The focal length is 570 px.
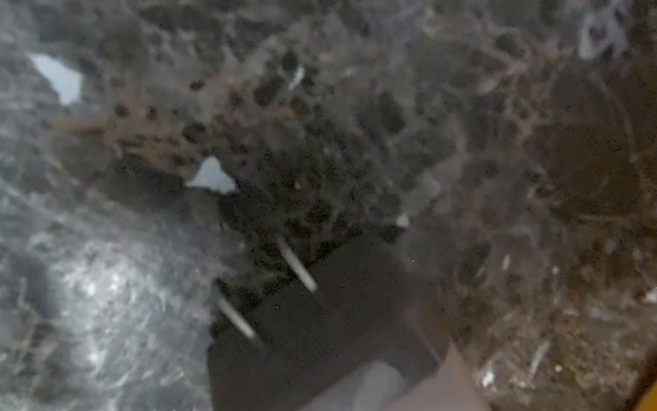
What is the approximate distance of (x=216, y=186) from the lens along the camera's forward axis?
3.99 inches

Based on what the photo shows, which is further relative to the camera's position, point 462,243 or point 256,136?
point 462,243

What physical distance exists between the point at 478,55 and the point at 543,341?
7.0 cm

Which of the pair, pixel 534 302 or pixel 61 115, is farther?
pixel 534 302

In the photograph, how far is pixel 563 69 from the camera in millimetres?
112

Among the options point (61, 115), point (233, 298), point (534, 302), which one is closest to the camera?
point (61, 115)

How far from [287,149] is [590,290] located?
0.270ft

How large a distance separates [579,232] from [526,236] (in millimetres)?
13

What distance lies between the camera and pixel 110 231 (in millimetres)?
99

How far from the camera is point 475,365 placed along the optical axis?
137mm

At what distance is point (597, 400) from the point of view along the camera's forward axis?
156mm

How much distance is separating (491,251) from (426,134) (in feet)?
0.103

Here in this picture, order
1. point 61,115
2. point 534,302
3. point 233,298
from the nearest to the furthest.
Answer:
point 61,115 → point 233,298 → point 534,302

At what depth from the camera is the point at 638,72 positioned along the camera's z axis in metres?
0.116

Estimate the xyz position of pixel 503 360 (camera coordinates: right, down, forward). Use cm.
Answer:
(4.2, 3.5, 13.9)

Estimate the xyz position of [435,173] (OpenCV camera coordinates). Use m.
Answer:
(0.021, -0.006, 0.113)

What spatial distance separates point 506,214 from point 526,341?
0.034 metres

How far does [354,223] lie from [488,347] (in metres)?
0.049

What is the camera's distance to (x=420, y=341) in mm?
94

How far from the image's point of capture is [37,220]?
0.094m

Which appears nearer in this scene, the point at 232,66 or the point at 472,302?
the point at 232,66

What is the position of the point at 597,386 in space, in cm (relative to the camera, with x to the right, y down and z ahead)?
(7.1, 4.5, 15.3)

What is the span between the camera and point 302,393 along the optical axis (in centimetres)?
9.3
